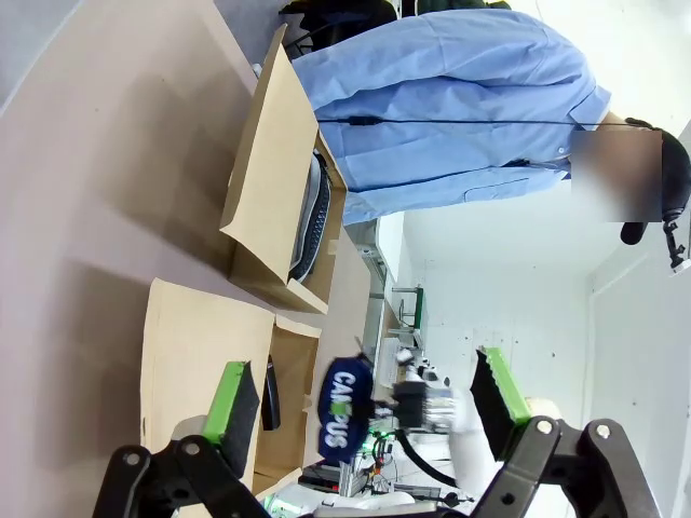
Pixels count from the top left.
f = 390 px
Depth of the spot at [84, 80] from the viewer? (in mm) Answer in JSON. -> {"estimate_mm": 253}
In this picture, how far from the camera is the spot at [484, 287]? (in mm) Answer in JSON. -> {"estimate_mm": 3526}
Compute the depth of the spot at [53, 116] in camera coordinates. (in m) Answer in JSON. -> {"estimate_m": 0.231}
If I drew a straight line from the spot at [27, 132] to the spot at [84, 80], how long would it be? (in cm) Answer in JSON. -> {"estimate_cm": 7.3}
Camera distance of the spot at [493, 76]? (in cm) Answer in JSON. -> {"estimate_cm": 60.0}
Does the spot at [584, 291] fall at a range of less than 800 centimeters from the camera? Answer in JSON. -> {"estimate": true}
